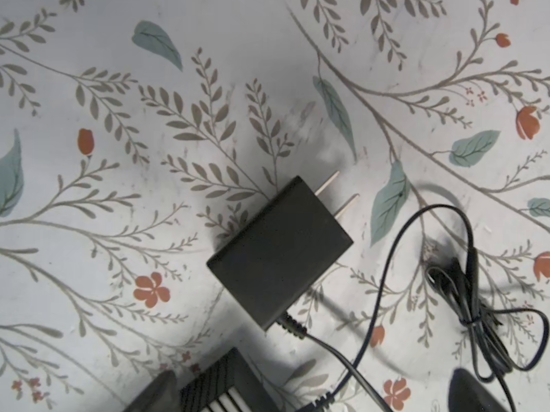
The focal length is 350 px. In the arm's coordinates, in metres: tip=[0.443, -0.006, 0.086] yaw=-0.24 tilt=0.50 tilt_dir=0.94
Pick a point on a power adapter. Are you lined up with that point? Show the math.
Power adapter: pixel (287, 247)
Going straight down, the gripper lands at: (279, 312)
Error right in the picture ≈ 0.001 m
Error up in the picture ≈ 0.031 m
Picture right, in the arm's axes = (cos(yaw), sin(yaw)) = (cos(-0.24), sin(-0.24)) = (0.971, -0.238)
Picture up, in the arm's axes = (-sin(yaw), cos(yaw)) = (0.238, 0.971)
Move = error right × picture right + error up × picture up = 0.001 × (0.971, -0.238) + 0.031 × (0.238, 0.971) = (0.008, 0.030) m
Target = tip + move = (0.443, -0.006) + (0.008, 0.030) = (0.451, 0.024) m
Distance to move = √(0.008² + 0.030²) = 0.031 m
Lined up (within 0.02 m)? 0.031 ≥ 0.02, so no
